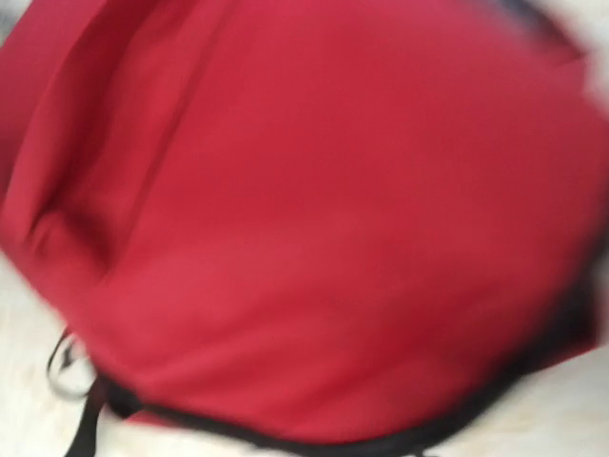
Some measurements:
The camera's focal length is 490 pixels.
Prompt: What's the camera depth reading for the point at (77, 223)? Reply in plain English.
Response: Roughly 19 cm from the viewpoint.

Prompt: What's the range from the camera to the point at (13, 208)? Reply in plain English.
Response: About 18 cm.

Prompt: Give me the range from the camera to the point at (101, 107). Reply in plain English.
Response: 20 cm, roughly.

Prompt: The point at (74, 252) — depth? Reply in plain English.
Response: Roughly 19 cm from the viewpoint.

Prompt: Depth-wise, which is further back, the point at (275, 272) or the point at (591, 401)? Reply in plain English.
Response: It would be the point at (591, 401).

